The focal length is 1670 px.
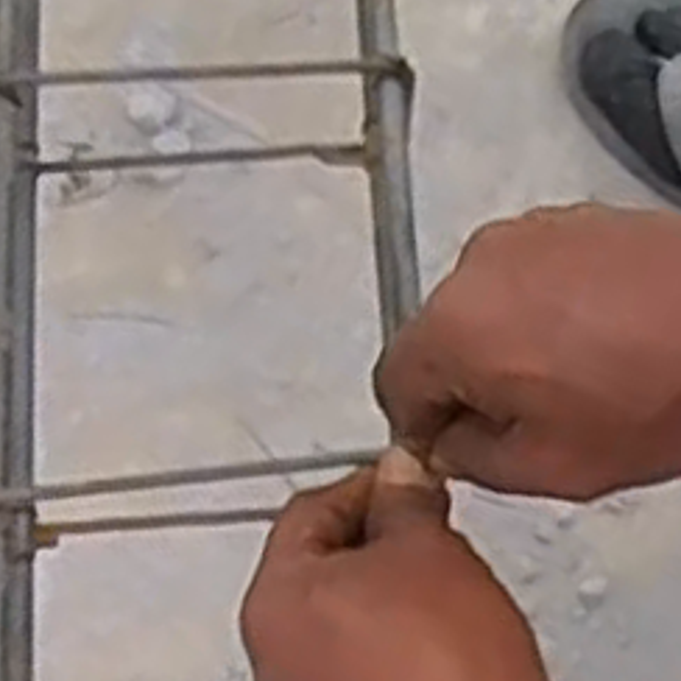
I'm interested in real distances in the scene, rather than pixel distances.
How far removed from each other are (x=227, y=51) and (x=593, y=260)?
45.5 cm

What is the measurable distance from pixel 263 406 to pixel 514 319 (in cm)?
37.0

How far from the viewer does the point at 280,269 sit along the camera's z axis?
2.564 ft

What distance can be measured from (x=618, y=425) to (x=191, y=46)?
0.472m

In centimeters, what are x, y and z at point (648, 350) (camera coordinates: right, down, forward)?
(7.1, 0.2, 38.6)

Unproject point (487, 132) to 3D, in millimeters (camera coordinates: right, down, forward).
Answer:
(72, -103, 820)

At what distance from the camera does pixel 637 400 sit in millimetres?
394

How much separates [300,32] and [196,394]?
0.198m

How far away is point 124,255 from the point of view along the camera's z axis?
0.769 m

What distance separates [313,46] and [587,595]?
305mm

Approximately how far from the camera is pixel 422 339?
41.6 cm

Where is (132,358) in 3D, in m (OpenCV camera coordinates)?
(-0.093, 0.008, 0.756)

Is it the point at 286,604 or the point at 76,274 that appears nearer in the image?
the point at 286,604

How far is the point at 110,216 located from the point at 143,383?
8.1cm

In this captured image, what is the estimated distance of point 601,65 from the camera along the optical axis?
2.539 feet

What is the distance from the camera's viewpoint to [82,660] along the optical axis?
719mm

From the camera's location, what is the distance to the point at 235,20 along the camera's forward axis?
0.826 meters

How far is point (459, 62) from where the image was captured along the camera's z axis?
2.698 ft

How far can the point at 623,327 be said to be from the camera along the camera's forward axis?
38.9cm
